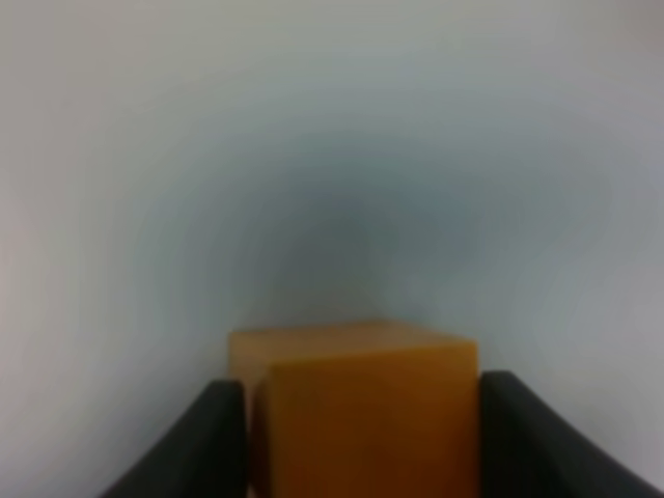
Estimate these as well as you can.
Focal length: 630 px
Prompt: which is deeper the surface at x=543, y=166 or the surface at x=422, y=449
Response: The surface at x=543, y=166.

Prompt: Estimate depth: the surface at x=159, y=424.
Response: Around 133 millimetres.

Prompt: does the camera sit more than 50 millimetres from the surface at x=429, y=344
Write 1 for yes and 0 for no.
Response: 1

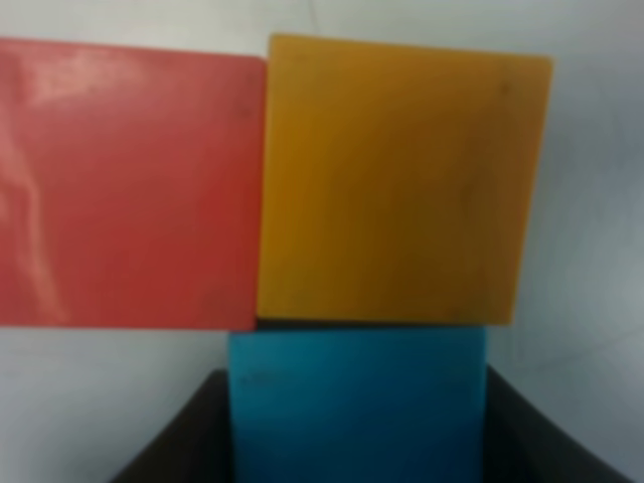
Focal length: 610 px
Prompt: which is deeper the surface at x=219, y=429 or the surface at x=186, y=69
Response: The surface at x=219, y=429.

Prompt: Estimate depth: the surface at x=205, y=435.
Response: Around 105 millimetres.

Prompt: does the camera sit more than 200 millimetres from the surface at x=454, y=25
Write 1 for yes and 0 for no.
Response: 0

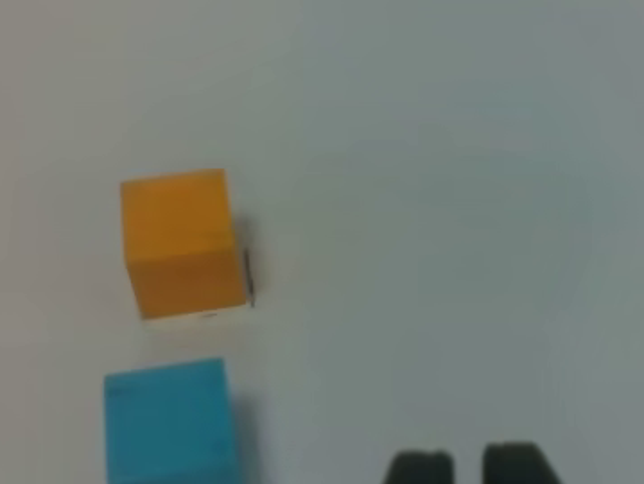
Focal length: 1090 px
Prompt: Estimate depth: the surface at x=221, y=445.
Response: Around 368 millimetres.

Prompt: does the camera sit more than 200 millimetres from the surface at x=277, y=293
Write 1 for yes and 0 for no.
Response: 1

